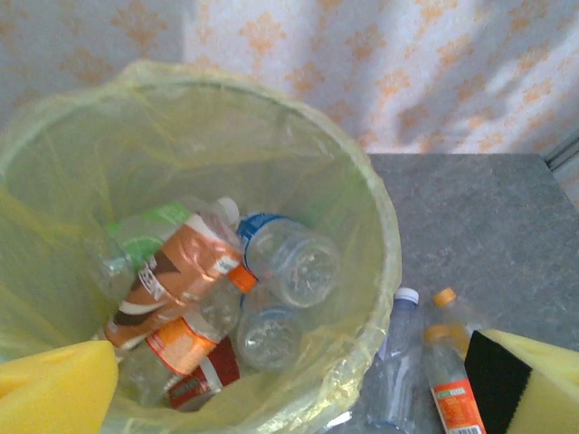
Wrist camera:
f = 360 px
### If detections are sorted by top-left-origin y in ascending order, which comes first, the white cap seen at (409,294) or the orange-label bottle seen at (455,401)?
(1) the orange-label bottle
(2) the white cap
(2) the white cap

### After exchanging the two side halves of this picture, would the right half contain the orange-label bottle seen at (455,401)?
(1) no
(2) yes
(1) no

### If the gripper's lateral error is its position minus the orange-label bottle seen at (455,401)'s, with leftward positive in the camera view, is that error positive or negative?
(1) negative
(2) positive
(2) positive

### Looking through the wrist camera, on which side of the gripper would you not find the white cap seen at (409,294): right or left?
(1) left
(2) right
(1) left

